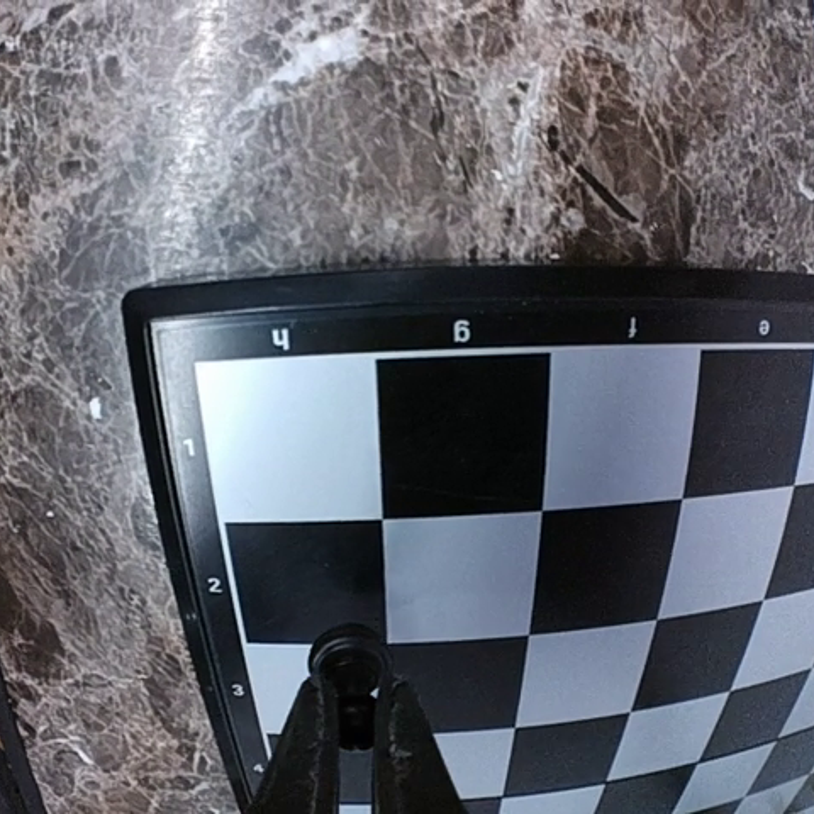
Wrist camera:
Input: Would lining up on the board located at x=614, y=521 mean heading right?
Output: yes
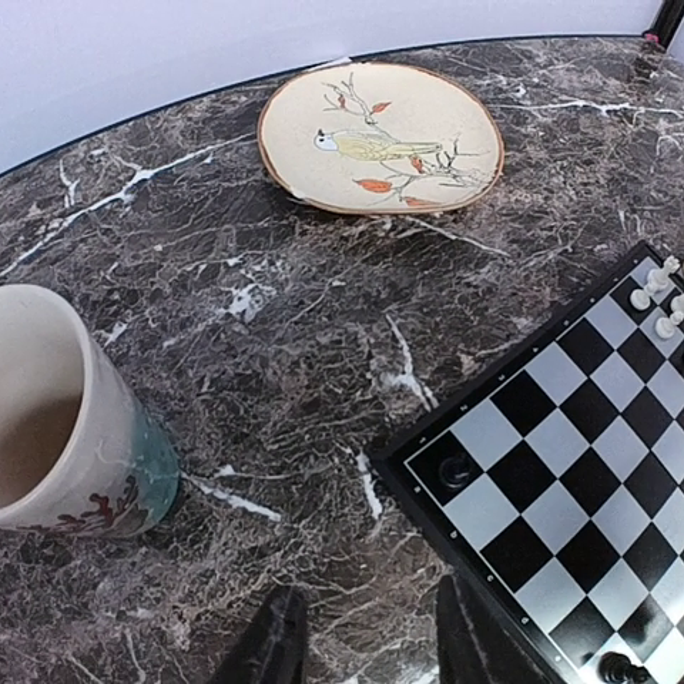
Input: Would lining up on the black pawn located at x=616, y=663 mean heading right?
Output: yes
